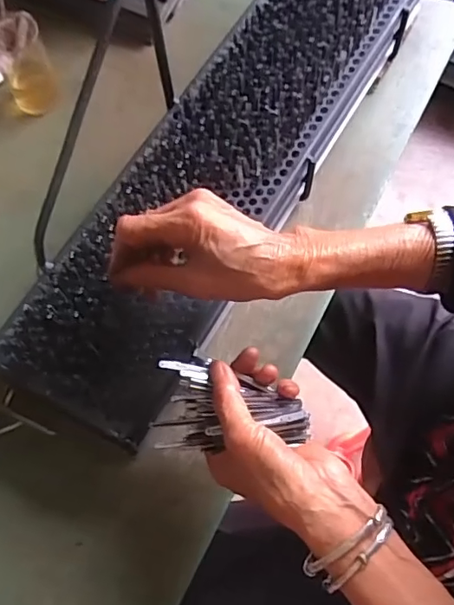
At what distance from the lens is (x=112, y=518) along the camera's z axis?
42.5 centimetres

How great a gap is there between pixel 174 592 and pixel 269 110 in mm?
426

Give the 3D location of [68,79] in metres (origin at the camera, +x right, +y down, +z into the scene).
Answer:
(-0.183, -0.251, 0.638)

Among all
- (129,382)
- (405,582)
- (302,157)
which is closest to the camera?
(405,582)

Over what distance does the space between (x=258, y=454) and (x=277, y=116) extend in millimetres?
316

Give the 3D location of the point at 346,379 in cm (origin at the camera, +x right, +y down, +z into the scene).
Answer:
(13.0, 8.7, 56.7)

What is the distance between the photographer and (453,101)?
4.306ft

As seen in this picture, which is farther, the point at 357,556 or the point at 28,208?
the point at 28,208

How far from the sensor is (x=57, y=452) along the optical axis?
0.45 meters

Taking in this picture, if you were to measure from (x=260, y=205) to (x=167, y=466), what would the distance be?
0.24 metres

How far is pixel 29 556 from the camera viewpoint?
0.41m

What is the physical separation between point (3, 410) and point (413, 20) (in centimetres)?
61.9

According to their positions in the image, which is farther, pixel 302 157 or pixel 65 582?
pixel 302 157

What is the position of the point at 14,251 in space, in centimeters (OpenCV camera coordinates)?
(-21.7, -4.8, 54.6)

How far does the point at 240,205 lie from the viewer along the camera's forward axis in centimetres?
47.8

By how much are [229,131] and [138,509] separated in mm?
339

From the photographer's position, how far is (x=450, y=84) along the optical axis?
1321 mm

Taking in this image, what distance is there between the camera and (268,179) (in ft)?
1.59

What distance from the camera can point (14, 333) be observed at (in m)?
0.42

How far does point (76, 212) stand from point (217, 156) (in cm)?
18.1

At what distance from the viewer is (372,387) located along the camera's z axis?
54.8 centimetres

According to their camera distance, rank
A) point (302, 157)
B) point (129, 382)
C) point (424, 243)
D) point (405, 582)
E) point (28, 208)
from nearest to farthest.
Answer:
point (405, 582)
point (424, 243)
point (129, 382)
point (302, 157)
point (28, 208)
